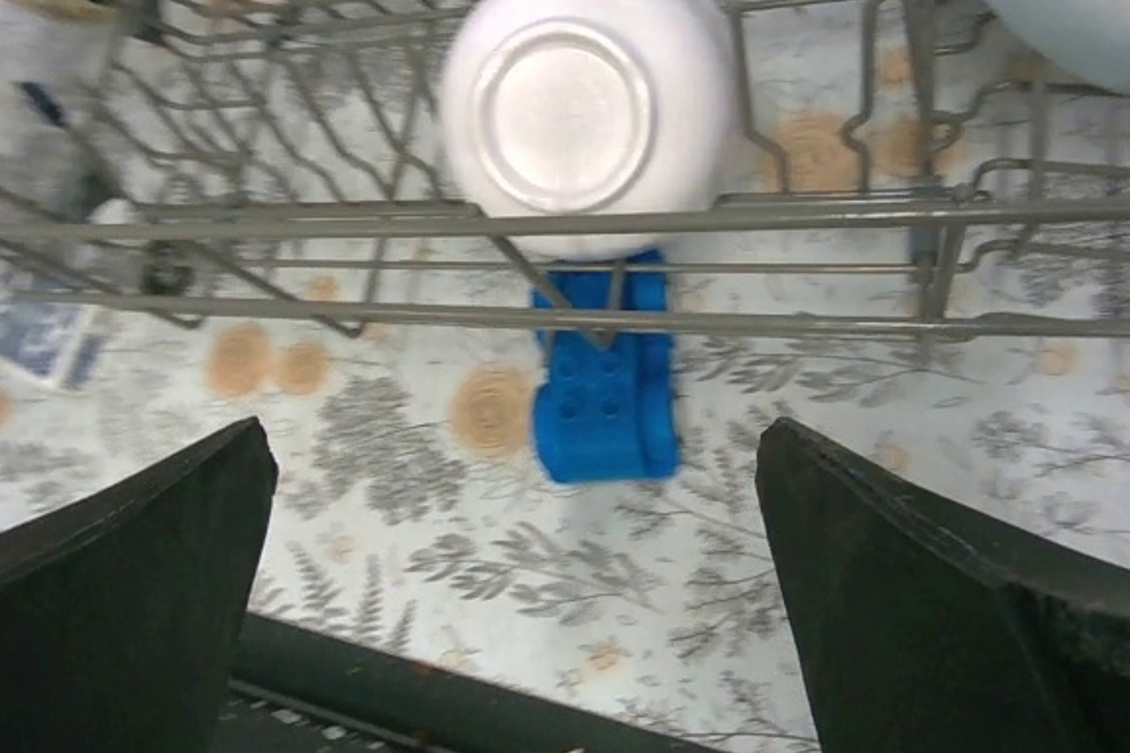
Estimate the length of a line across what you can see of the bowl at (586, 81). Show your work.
Real span ≈ 9.5 cm
Edges: (440, 92), (736, 76)
Apparent span = √((736 - 440)² + (92 - 76)²) = 296 px
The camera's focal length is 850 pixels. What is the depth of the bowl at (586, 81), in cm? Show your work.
Distance from the camera = focal length × real span / apparent span = 850 × 9.5 / 296 = 27.3 cm
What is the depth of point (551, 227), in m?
0.264
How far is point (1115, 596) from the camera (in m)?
0.072
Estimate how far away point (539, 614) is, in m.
0.342
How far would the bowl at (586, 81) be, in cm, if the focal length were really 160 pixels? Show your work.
Distance from the camera = focal length × real span / apparent span = 160 × 9.5 / 296 = 5.1 cm
